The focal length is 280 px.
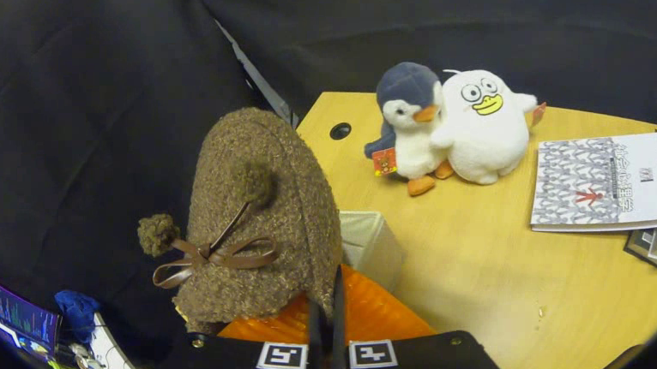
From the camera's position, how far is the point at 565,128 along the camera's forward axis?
38.1cm

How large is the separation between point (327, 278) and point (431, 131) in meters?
0.326

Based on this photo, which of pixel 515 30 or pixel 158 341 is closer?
pixel 515 30

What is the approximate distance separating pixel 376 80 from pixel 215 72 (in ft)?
1.759

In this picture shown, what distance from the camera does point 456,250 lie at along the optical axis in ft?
1.290

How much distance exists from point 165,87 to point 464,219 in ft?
2.900

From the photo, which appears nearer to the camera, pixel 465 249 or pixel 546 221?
pixel 546 221

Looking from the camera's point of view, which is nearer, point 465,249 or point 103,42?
point 465,249

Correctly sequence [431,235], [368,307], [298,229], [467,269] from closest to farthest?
[368,307], [298,229], [467,269], [431,235]

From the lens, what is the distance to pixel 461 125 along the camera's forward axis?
0.355 meters

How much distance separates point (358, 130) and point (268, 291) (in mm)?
566

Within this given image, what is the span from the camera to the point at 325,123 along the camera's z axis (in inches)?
27.60

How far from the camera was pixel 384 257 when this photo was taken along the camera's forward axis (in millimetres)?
338

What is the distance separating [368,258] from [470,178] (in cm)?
24.7

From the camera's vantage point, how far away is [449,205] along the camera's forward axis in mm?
439

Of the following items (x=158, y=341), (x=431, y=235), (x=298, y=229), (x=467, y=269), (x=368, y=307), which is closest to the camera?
(x=368, y=307)

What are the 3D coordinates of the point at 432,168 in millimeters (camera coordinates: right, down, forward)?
(168, -28, 432)

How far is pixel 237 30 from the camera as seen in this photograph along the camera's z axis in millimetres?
748

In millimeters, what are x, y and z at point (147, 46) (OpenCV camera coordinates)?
(-552, -462, 623)

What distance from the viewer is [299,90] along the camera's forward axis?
893 mm

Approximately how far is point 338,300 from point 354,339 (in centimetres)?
2.6

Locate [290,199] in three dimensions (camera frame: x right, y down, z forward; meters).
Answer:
(-0.018, 0.008, 0.134)

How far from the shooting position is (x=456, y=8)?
421 millimetres
